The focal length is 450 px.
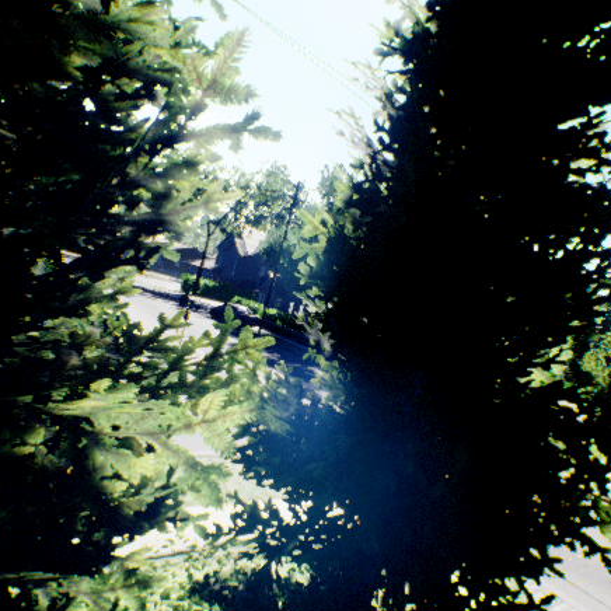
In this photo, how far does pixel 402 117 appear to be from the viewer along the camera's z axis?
261 inches

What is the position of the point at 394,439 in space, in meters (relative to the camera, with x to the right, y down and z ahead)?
(0.91, 1.39, 4.57)

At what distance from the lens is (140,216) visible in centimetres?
304

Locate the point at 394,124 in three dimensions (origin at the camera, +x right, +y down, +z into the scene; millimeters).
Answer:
(1151, -2351, 5971)

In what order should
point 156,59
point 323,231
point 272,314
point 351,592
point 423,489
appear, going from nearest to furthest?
point 156,59
point 423,489
point 351,592
point 323,231
point 272,314

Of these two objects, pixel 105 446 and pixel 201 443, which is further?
pixel 201 443

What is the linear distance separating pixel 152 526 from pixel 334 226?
405cm

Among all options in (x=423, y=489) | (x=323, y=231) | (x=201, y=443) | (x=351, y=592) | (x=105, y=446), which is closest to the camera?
(x=105, y=446)

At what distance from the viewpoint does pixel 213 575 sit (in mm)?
6043

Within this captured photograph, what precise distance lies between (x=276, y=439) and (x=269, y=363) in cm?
1851

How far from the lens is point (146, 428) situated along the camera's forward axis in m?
2.54

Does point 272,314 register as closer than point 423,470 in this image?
No

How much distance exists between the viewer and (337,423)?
4.72 m

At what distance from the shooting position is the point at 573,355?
77728 mm

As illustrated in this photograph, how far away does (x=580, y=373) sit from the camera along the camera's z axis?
7603 cm

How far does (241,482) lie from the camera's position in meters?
9.19

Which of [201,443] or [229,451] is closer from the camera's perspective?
[229,451]

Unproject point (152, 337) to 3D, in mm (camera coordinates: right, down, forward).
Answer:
(-1140, 240, 3300)

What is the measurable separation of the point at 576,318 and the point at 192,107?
487 centimetres

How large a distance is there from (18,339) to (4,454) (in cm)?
108

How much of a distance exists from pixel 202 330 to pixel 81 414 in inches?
1075

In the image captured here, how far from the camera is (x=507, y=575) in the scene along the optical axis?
4175 mm

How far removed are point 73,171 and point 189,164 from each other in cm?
120
